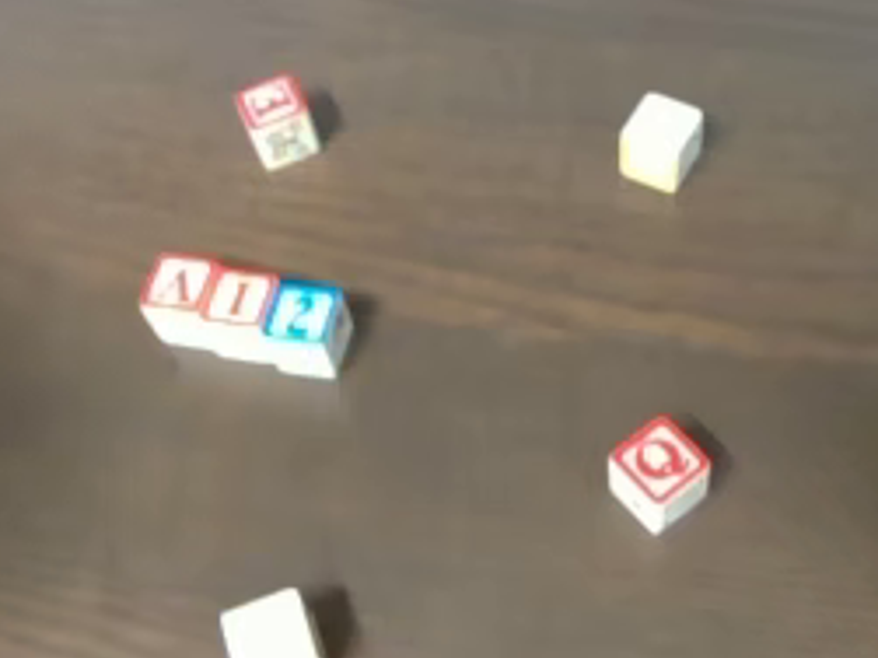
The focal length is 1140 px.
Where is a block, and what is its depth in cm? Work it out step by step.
Position in the image: (659, 467)
Endpoints: (626, 440), (690, 505)
Apparent size = √((690 − 626)² + (505 − 440)²) = 91 px
Physical size ≈ 3.6 cm
Distance from the camera = focal length × physical size ÷ apparent size = 1140 × 3.6 ÷ 91 = 45.1 cm
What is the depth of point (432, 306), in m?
0.537
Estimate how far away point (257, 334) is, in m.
0.507
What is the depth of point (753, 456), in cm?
48.5
